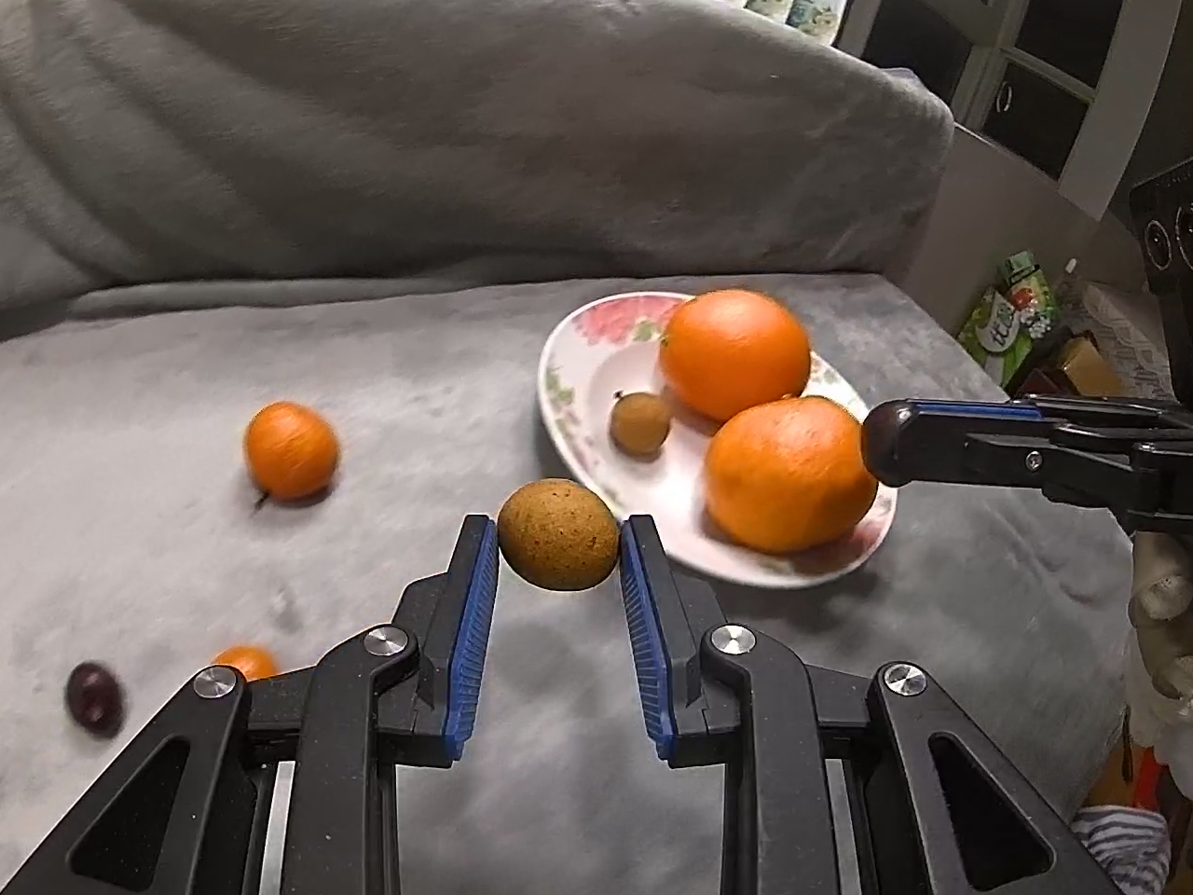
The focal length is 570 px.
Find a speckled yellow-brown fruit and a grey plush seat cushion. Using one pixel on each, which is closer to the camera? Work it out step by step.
Speckled yellow-brown fruit: at (557, 532), depth: about 11.5 cm
Grey plush seat cushion: at (102, 465), depth: about 18.1 cm
Depths: 11.5 < 18.1
Answer: speckled yellow-brown fruit
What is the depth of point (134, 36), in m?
0.17
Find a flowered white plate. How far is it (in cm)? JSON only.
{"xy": [604, 348], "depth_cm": 28.2}
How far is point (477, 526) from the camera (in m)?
0.12
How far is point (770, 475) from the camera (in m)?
0.19
